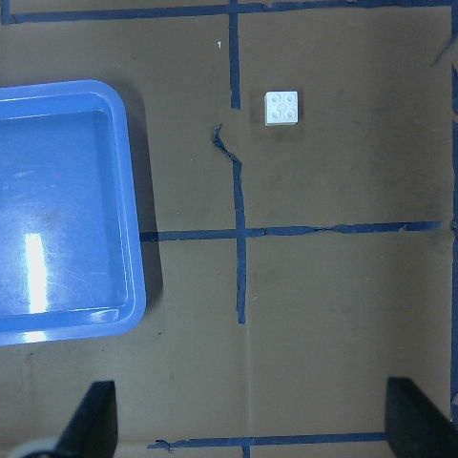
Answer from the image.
> Is the white block @ (281, 102) currently to the left of your hand?
A: Yes
B: No
B: No
> Horizontally in the frame, is the blue tray @ (24, 234) to the right or left of the hand?
A: right
B: left
B: left
> Which vertical direction in the frame moves the gripper away from the white block @ (281, 102)?
A: down
B: up
A: down
> Considering only the image's vertical axis, to reach the blue tray @ (24, 234), which way does the white block @ (281, 102) need to move?
A: down
B: up
A: down
